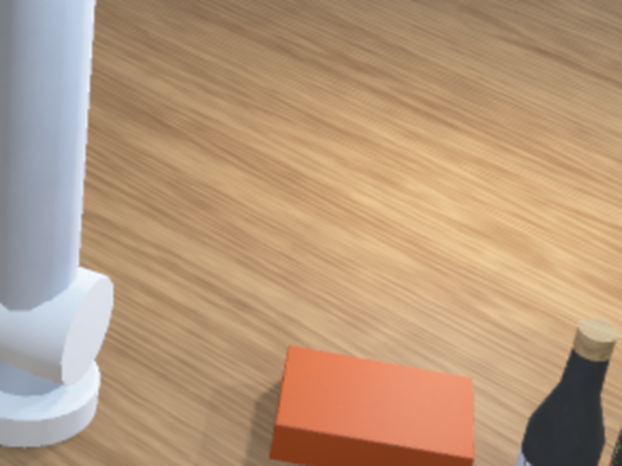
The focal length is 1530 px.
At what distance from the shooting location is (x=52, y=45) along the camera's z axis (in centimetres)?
106.2

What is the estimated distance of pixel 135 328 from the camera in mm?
1411

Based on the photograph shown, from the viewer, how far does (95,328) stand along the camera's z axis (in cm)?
125.1

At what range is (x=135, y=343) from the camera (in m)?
1.392

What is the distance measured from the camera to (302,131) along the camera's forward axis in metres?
1.806

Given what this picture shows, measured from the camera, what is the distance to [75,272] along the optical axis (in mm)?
1211

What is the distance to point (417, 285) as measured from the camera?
1.555 metres
